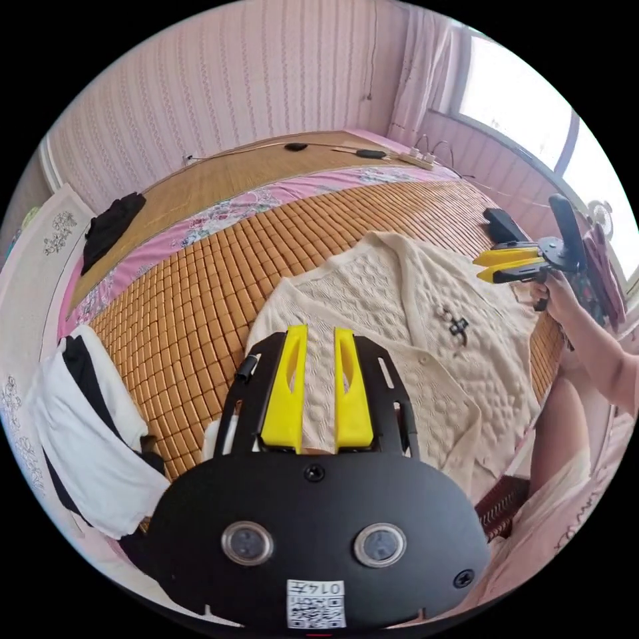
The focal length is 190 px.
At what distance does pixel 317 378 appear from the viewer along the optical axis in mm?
261

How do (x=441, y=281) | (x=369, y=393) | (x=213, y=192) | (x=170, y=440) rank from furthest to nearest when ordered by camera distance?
(x=213, y=192)
(x=441, y=281)
(x=170, y=440)
(x=369, y=393)

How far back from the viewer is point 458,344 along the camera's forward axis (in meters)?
0.28

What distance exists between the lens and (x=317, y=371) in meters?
0.27

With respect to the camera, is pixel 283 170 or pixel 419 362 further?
pixel 283 170

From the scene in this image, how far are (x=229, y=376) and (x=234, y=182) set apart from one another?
0.71 m

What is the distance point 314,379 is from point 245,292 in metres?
0.20

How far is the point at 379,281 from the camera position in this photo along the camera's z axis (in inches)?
13.36

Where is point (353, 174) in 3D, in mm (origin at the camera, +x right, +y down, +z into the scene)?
(110, -560, 560)

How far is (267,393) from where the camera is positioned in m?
0.07

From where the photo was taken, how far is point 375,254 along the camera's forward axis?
366 millimetres

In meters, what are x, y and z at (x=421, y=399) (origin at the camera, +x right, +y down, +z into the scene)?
(0.146, 0.110, 0.246)

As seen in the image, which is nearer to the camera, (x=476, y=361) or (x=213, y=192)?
(x=476, y=361)

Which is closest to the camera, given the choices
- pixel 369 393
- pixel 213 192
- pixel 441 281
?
pixel 369 393

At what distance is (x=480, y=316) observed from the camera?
302 mm

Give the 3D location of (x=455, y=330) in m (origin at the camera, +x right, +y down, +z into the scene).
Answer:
(0.238, 0.009, 0.291)

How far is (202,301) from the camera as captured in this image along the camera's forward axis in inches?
12.62

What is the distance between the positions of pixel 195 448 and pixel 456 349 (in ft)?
1.50

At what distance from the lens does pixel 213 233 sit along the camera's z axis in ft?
1.34

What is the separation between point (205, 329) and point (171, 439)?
7.91 inches

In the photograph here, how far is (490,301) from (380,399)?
0.44 meters

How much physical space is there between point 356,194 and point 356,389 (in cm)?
59.6

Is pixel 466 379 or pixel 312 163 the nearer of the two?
pixel 466 379
